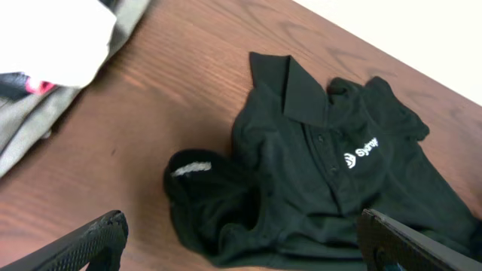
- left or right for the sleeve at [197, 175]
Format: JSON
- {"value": "left"}
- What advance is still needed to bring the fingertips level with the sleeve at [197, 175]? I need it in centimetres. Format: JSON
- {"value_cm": 14.9}
